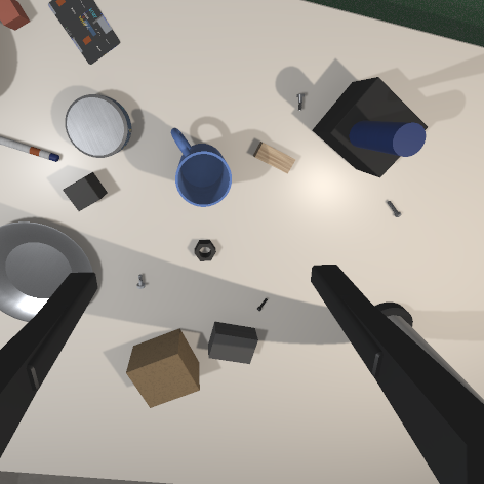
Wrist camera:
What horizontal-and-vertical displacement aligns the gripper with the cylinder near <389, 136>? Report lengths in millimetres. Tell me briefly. Just 198 mm right and 36 mm up.
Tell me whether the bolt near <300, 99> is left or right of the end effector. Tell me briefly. Easy: right.
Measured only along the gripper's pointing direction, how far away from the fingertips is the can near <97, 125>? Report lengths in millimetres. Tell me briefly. Roughly 318 mm.
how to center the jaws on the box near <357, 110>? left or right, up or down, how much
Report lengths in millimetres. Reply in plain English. 203 mm right and 64 mm up in the end effector's frame.
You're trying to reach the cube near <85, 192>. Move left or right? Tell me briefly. left
